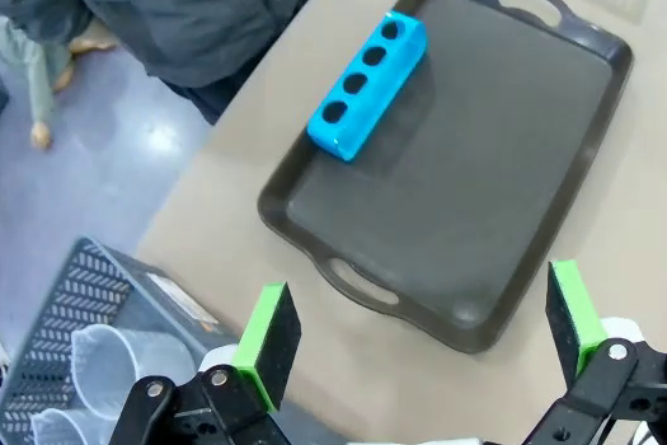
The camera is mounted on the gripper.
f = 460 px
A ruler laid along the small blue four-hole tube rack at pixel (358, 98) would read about 175 millimetres.
